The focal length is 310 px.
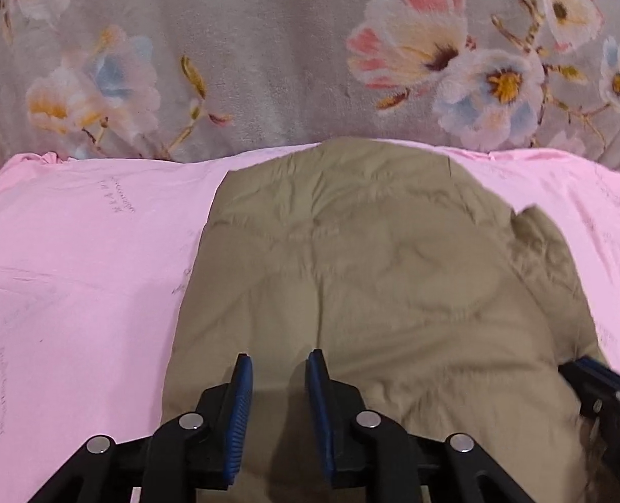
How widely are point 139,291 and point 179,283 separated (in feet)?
0.123

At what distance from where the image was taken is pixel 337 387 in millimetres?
90

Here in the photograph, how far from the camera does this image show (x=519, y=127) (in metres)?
0.425

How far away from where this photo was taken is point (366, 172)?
207 millimetres

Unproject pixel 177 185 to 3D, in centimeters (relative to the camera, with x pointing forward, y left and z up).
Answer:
(37.8, 17.2, 9.0)

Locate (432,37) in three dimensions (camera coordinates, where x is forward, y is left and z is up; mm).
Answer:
(329, -173, 295)

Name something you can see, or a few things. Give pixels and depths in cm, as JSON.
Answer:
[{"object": "pink printed cotton sheet", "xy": [42, 297], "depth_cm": 21.6}, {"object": "khaki quilted padded jacket", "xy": [381, 277], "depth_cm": 14.2}]

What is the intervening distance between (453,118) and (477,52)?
0.122 metres

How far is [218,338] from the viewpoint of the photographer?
12.6 cm

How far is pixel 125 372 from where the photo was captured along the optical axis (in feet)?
0.591

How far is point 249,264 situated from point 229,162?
305 millimetres

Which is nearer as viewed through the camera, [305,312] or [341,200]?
[305,312]

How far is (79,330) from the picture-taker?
20.0 centimetres

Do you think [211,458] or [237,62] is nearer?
[211,458]

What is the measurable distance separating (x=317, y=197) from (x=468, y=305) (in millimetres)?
110

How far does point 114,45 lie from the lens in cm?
29.8

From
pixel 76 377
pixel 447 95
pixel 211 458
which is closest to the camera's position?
pixel 211 458

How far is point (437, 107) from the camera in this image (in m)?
0.414
